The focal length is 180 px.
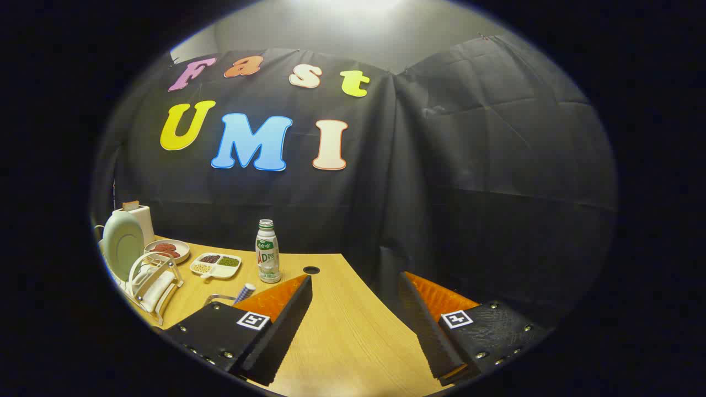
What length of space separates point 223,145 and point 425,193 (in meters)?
0.983

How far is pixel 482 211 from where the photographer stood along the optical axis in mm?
574

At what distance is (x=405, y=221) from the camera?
2.710 ft

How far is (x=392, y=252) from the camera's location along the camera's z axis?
85.9cm

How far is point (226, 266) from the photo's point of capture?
40.3 cm

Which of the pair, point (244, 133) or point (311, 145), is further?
point (311, 145)

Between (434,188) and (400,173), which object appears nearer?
(434,188)

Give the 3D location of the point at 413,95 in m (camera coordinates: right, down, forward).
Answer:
(0.323, -0.738, 0.825)

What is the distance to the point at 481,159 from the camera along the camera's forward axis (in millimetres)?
579

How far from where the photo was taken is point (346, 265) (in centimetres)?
58.3

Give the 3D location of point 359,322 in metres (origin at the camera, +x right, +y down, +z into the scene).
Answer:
(0.004, 0.263, 0.285)

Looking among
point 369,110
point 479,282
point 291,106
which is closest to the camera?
point 479,282

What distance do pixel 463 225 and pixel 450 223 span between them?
0.188 feet

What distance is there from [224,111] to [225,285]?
2.797ft

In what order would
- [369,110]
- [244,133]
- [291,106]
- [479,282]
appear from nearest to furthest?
[479,282]
[244,133]
[291,106]
[369,110]

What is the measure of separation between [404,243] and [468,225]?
1.040 ft

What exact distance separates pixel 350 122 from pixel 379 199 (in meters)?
0.526

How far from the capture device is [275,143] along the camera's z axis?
2.423 feet

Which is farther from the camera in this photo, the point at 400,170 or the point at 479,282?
the point at 400,170

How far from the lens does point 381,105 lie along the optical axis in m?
0.935

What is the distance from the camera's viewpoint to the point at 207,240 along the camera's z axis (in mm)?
592

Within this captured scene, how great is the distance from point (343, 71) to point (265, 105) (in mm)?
573

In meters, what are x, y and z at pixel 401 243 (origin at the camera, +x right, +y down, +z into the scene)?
(0.206, 0.205, 0.825)
